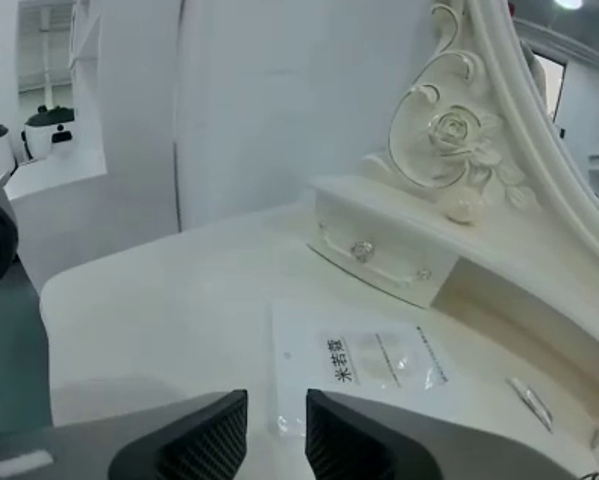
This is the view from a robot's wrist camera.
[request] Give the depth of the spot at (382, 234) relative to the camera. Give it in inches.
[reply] 9.2 inches
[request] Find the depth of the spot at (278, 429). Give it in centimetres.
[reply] 10.5 centimetres
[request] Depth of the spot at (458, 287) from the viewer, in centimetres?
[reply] 29.1 centimetres
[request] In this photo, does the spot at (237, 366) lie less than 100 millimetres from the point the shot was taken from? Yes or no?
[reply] no
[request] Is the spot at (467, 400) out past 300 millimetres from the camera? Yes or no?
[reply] no
